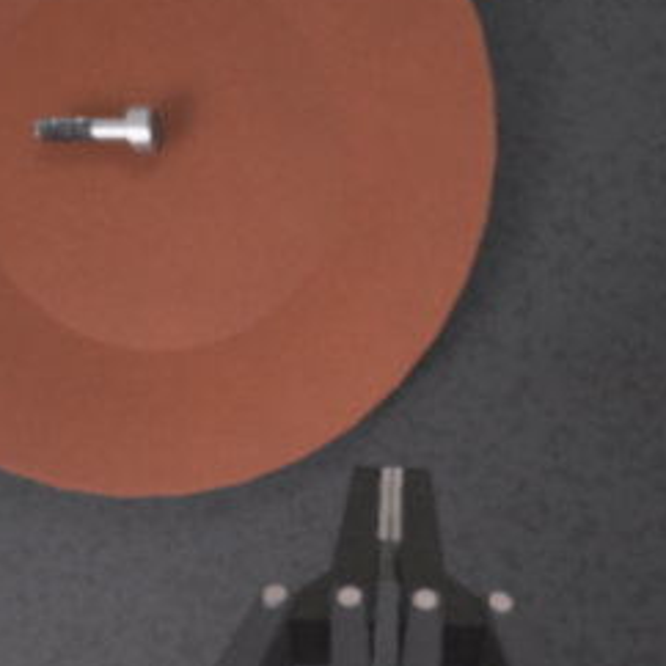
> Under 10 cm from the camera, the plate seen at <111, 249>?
no
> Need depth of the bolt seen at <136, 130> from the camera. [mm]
Around 225 mm.
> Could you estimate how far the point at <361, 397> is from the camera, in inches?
8.0 in.
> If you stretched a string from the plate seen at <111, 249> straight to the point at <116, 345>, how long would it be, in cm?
About 3.6 cm apart.
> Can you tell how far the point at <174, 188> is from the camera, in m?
It's about 0.237 m away.
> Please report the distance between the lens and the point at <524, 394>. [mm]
218 mm, roughly.
